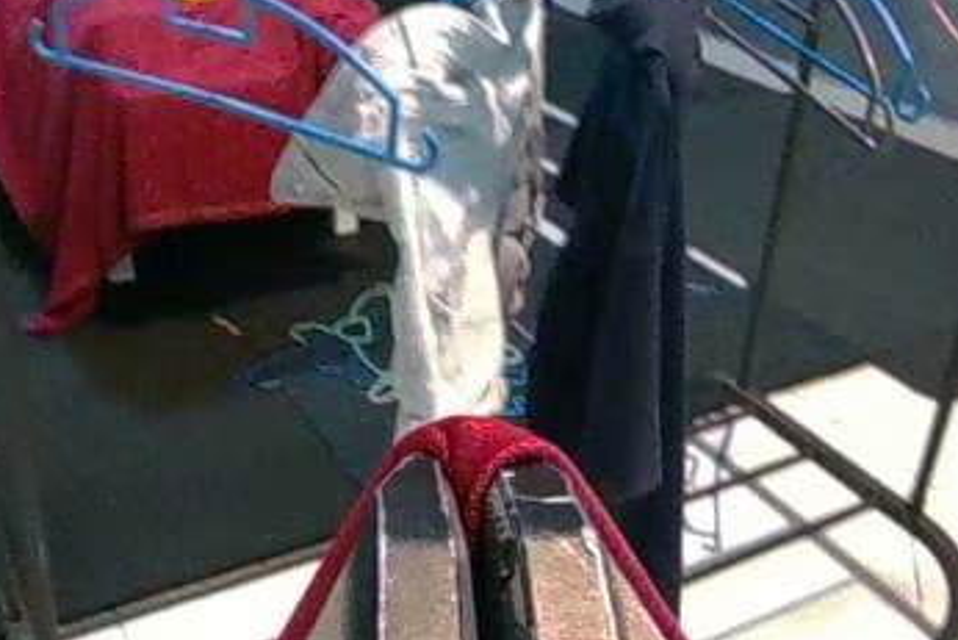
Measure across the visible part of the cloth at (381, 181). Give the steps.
Physical size ≈ 19.0 cm
Edges: (275, 175), (538, 191)
Size in pixels = sqrt((538 - 275)^2 + (191 - 175)^2) = 263 px
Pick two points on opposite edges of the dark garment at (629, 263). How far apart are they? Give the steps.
Physical size ≈ 9.0 cm
Edges: (558, 261), (683, 266)
Size in pixels = sqrt((683 - 558)^2 + (266 - 261)^2) = 125 px
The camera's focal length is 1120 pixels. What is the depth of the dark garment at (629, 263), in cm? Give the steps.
Depth = focal length * physical size / size in pixels = 1120 * 9.0 / 125 = 80.6 cm
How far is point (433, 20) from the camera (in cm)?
73.3
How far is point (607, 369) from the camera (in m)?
0.805
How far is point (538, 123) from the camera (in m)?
0.790
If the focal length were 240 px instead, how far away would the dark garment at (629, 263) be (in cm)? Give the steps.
Depth = focal length * physical size / size in pixels = 240 * 9.0 / 125 = 17.3 cm
